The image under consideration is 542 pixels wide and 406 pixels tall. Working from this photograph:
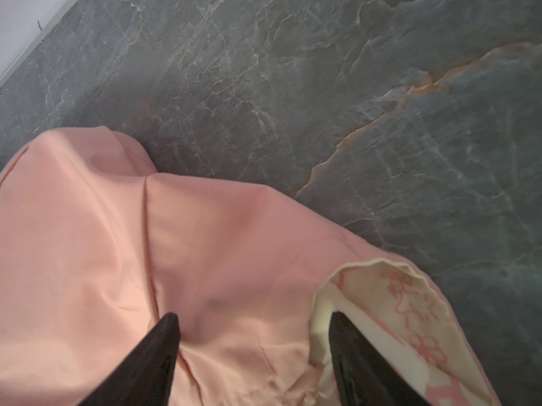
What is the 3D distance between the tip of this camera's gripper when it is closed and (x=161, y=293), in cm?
4.4

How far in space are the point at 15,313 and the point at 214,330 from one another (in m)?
0.147

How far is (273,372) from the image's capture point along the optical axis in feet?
0.300

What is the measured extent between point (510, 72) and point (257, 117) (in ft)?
0.339

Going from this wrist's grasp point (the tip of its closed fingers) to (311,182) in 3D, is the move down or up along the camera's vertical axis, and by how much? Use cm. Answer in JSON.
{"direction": "up", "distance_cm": 5.8}

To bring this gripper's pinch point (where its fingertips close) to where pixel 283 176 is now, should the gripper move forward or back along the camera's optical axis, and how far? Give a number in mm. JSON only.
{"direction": "forward", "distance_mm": 32}

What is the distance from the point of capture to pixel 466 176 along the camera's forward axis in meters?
0.098

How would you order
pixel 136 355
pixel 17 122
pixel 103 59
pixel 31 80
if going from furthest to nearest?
pixel 17 122 → pixel 31 80 → pixel 103 59 → pixel 136 355

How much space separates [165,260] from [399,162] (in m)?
0.115

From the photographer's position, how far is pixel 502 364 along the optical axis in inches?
4.02

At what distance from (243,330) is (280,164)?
7.8cm

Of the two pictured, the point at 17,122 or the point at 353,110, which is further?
the point at 17,122

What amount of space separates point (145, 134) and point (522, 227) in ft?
0.693

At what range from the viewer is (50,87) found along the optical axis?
213 millimetres

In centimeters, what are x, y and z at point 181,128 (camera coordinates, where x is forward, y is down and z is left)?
(15.1, -4.8, 6.2)

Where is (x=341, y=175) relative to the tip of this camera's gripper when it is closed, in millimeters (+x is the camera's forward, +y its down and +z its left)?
(21, -61, -43)

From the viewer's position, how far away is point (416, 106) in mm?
101

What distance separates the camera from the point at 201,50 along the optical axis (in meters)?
0.138

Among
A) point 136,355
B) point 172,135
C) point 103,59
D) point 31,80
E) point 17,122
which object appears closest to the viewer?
point 136,355

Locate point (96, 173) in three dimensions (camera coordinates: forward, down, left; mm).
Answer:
(114, -15, 93)

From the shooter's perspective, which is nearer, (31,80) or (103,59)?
(103,59)

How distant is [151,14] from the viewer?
0.150 metres

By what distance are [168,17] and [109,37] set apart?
6.6 centimetres

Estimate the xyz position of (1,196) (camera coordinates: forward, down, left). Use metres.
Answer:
(0.133, -0.004, 0.173)

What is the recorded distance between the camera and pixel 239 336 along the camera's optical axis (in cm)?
9.3

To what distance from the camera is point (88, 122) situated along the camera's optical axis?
0.632 feet

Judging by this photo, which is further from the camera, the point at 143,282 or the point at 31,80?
the point at 31,80
